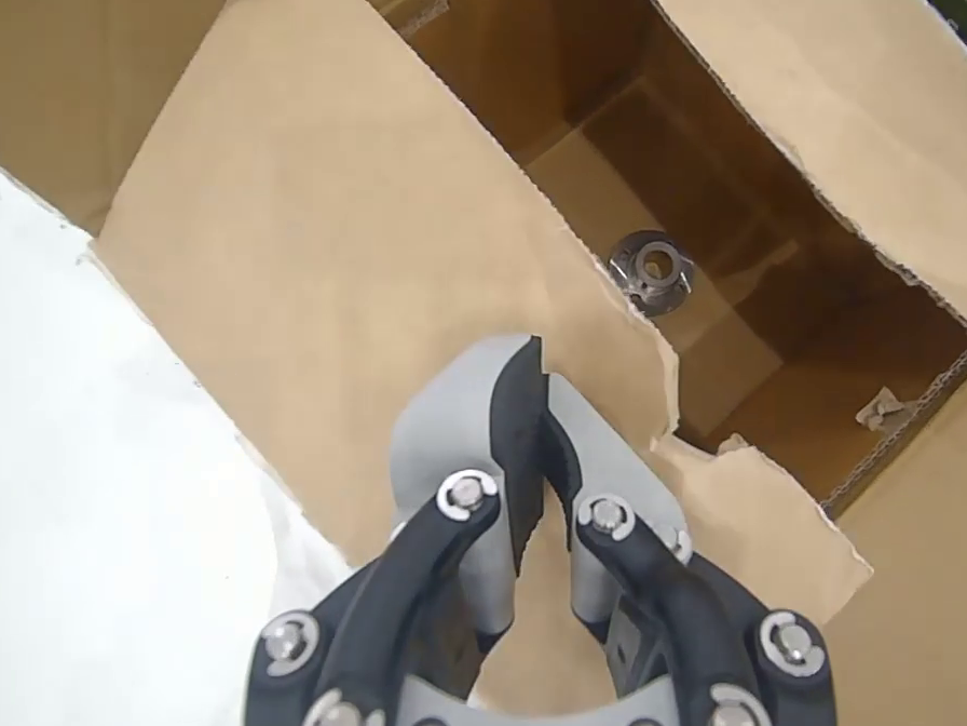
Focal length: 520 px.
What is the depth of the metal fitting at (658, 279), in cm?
34.3
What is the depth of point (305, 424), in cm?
16.0
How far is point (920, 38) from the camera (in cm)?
19.1
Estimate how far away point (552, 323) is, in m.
0.148
